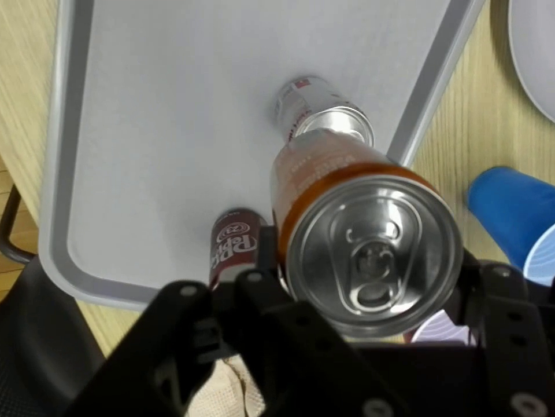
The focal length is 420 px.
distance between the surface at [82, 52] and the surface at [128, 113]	55 millimetres
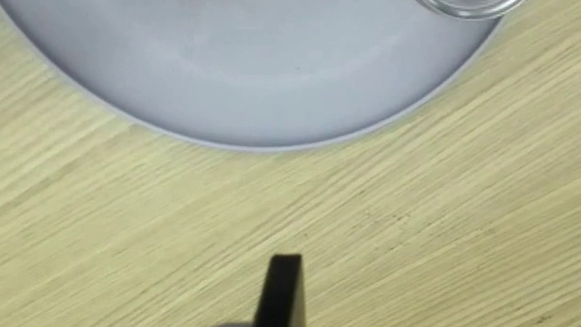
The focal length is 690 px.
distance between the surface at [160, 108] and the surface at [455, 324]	227 millimetres
